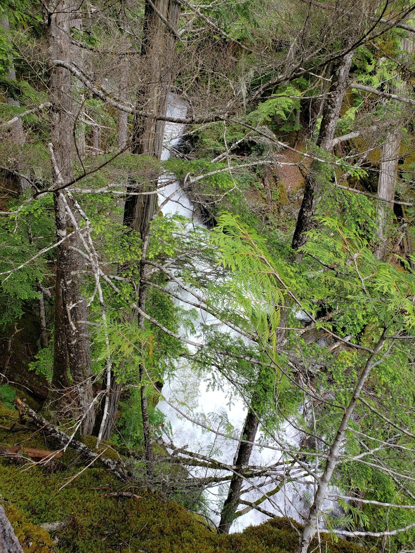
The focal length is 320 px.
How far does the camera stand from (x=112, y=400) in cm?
564

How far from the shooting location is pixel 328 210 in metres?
3.69

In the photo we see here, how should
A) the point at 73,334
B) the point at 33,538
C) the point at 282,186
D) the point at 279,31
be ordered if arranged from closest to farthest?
1. the point at 33,538
2. the point at 279,31
3. the point at 73,334
4. the point at 282,186

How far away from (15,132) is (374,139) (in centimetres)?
442

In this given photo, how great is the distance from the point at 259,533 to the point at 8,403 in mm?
5463

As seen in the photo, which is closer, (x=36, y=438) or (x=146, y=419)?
(x=36, y=438)

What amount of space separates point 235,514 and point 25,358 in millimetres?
5942

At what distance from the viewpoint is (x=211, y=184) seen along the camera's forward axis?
410cm

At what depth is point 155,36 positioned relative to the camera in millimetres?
3711

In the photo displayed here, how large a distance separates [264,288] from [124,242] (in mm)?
2595

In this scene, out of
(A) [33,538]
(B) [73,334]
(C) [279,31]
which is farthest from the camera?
(B) [73,334]

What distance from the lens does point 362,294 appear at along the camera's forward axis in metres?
1.75

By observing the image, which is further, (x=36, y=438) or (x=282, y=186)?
(x=282, y=186)

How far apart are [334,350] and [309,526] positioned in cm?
589

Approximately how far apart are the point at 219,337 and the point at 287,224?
421 centimetres

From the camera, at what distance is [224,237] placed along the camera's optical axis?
72.6 inches

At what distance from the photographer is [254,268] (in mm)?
1723

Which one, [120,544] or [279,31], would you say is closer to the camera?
[120,544]

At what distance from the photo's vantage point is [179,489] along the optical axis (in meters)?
3.30

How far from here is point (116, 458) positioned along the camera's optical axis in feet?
11.8

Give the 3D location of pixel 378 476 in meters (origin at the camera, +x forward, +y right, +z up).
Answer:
(3.04, 1.61, -1.89)

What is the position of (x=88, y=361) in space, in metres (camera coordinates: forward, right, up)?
(5.04, -1.86, -1.33)

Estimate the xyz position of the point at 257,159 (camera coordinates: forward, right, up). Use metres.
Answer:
(5.25, 0.82, 1.91)
